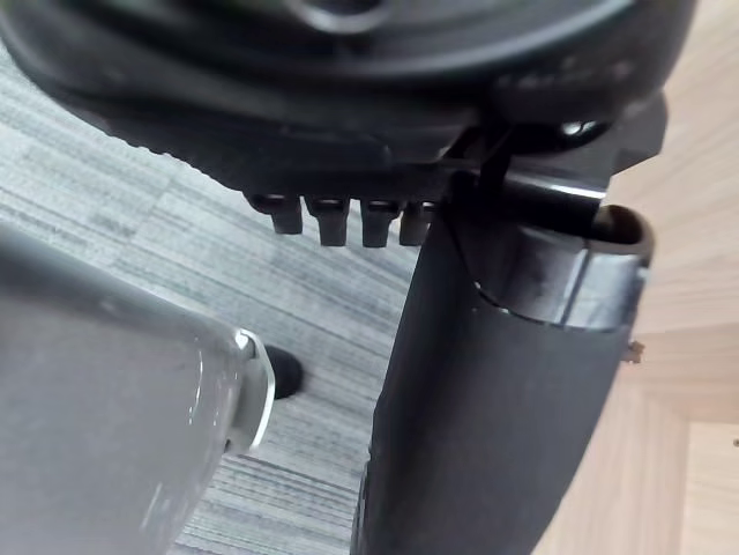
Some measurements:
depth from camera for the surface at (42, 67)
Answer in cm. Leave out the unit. 3.9
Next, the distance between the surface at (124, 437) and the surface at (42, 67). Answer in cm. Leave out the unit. 7.4
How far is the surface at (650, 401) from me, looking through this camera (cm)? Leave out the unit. 58.7
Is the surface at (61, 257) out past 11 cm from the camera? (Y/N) N
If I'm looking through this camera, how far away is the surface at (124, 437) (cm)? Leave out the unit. 7.9
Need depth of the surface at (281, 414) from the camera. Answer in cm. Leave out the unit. 45.1
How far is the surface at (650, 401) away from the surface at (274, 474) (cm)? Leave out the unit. 61.5
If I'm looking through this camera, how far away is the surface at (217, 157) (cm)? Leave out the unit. 6.0
